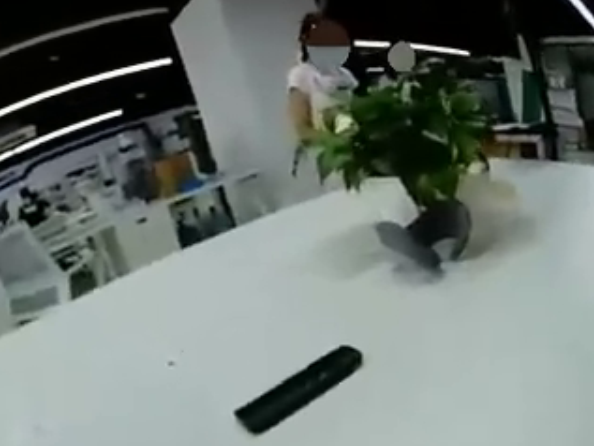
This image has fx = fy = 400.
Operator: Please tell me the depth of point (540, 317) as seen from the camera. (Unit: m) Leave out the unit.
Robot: 0.41
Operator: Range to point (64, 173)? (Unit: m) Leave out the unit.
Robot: 4.47
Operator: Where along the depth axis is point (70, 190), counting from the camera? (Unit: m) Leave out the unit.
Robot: 4.39
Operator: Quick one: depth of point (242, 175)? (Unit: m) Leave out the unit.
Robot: 3.13
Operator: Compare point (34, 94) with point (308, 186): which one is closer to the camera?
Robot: point (308, 186)
